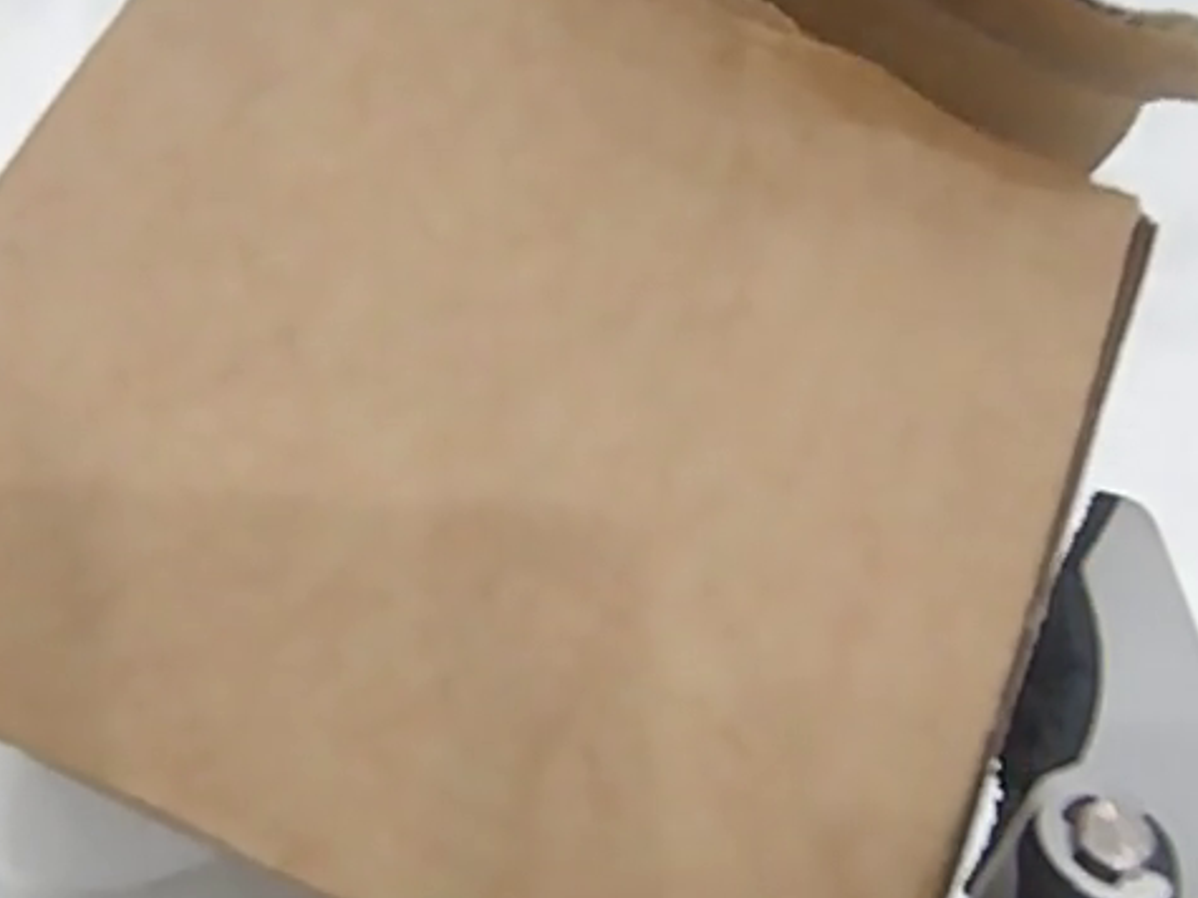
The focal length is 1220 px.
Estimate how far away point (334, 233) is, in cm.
8.4
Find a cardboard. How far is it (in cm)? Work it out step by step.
Pixel: (495, 417)
Edge pixels: (56, 105), (1042, 581)
Apparent size = √((1042 − 56)² + (581 − 105)²) = 1095 px
Real size ≈ 8.0 cm
Distance from the camera = focal length × real size / apparent size = 1220 × 8.0 / 1095 = 8.9 cm
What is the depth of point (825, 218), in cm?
9.2
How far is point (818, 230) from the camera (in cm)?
9.1
